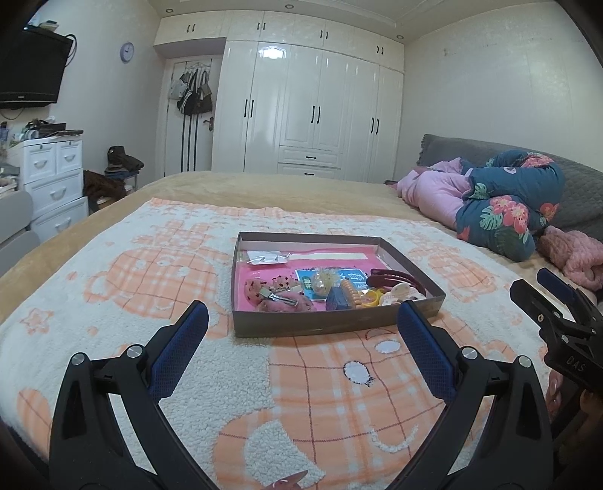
From the camera, how far is point (433, 410) in m?
Answer:
about 0.148 meters
Camera distance of point (270, 345) in m?
Answer:
about 0.229 meters
Estimate the camera's range to point (298, 354). Answer in m.
Answer:
about 0.221 meters
Could you work out the distance between point (433, 410) and point (390, 265) in m?
Answer:
about 0.321 meters
